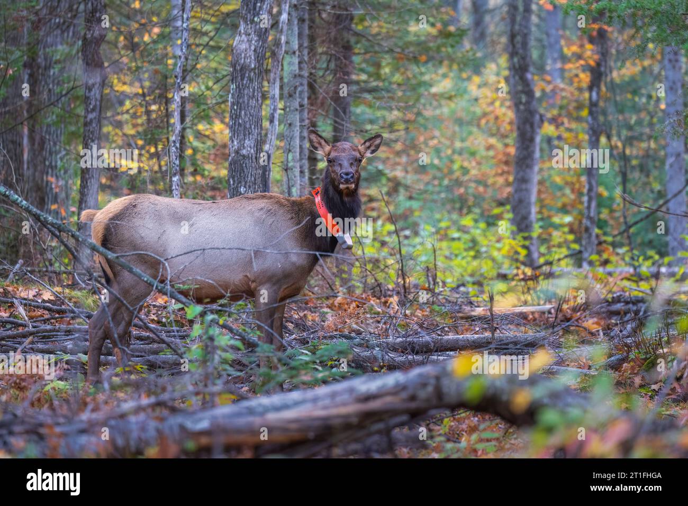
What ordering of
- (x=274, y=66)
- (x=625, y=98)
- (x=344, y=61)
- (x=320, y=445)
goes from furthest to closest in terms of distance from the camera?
(x=625, y=98) > (x=344, y=61) > (x=274, y=66) > (x=320, y=445)

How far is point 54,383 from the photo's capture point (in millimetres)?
6605

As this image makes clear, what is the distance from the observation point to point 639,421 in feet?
13.6

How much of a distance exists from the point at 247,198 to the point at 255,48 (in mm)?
2453

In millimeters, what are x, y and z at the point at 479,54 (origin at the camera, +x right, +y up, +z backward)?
(6775, 9943, -34875)

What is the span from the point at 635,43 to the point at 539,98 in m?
14.9

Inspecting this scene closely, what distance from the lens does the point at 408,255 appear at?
12992mm

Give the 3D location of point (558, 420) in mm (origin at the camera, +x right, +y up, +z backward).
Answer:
(1105, -863, -3592)

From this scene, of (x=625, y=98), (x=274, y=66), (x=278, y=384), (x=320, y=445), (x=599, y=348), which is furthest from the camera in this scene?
(x=625, y=98)

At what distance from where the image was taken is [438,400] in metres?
4.03

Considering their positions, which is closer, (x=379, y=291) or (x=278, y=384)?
(x=278, y=384)

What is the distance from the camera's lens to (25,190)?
1216 cm

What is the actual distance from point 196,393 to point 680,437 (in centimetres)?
297

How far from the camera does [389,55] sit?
15.6 m

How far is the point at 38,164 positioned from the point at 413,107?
7571 millimetres

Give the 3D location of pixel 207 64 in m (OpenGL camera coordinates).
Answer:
(-2.71, 3.76, -13.86)

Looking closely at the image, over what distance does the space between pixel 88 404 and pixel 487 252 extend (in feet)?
48.9

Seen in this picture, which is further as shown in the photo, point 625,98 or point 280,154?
point 625,98

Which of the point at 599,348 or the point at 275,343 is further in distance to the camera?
the point at 275,343

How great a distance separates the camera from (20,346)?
288 inches

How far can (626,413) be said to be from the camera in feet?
17.6

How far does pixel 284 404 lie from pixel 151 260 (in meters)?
4.35

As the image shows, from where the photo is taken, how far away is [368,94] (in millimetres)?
14633
